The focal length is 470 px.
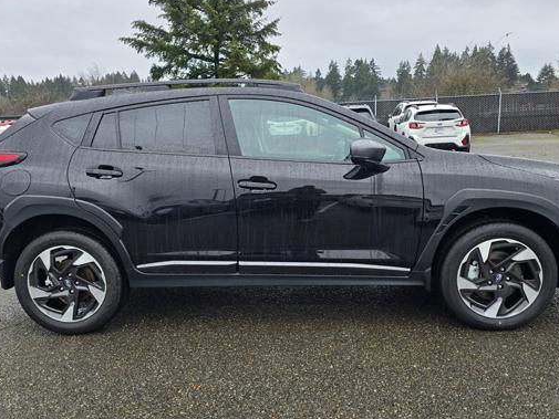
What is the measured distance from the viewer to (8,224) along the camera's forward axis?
10.6 ft

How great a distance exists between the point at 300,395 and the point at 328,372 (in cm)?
28

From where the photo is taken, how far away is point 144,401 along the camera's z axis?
8.18ft

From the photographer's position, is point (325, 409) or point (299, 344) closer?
point (325, 409)

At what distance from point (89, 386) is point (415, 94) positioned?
3493 cm

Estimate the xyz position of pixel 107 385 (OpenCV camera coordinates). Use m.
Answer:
(-0.97, 1.00, 2.66)

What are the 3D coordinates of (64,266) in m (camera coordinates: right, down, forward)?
(-1.47, 0.40, 3.26)

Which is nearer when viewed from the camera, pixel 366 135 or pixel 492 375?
pixel 492 375

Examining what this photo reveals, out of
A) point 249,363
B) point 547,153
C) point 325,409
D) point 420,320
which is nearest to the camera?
point 325,409

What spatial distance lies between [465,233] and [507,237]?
262mm

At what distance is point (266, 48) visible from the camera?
19898 millimetres

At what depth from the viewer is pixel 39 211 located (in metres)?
3.20

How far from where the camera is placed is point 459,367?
8.90 ft

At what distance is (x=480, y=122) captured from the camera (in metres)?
23.5

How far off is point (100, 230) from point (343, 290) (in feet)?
6.67

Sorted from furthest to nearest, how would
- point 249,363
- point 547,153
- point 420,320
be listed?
point 547,153 > point 420,320 > point 249,363

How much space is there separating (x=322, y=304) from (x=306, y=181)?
3.79 ft

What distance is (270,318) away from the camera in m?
3.48

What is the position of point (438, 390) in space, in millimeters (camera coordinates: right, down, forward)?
(858, 977, 2492)

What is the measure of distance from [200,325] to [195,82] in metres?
1.81

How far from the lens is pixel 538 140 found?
61.5 ft

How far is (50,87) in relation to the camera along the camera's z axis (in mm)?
68045

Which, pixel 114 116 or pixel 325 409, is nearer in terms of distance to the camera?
pixel 325 409
